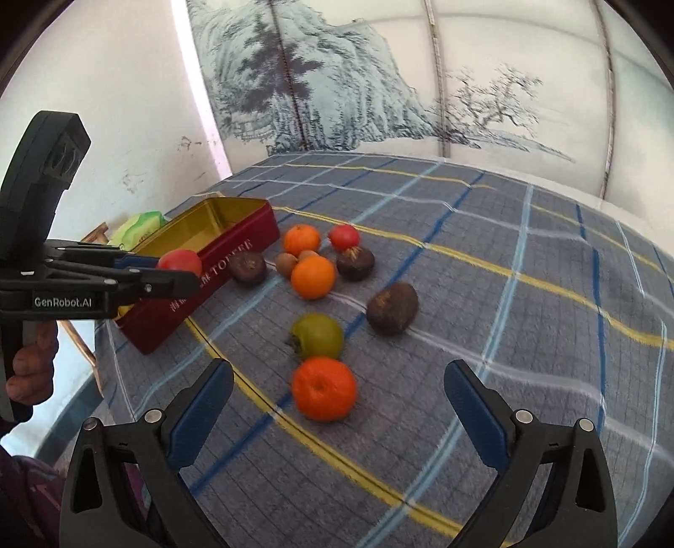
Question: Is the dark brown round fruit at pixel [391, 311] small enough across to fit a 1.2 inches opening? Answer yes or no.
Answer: No

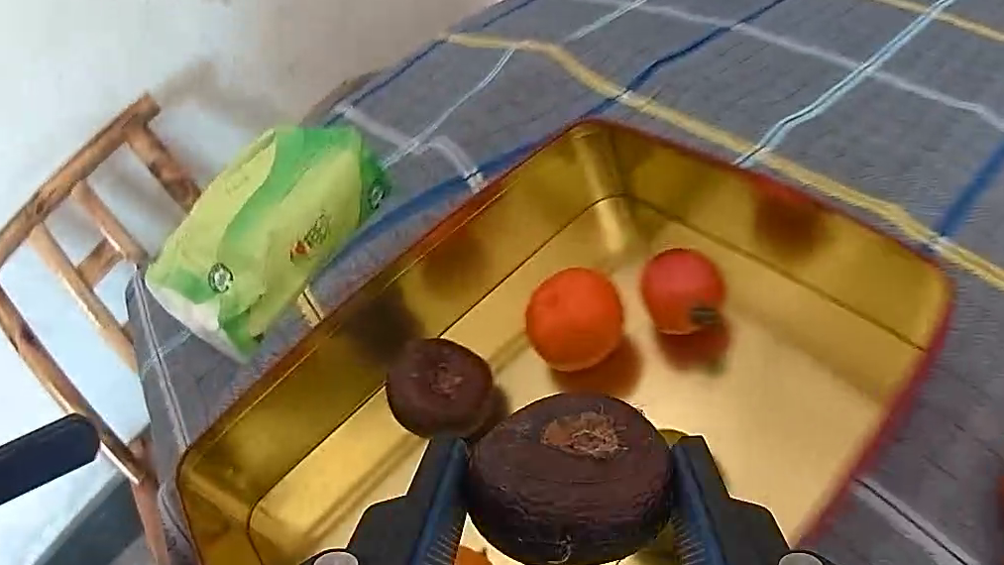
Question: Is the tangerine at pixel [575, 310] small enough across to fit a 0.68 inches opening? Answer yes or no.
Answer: No

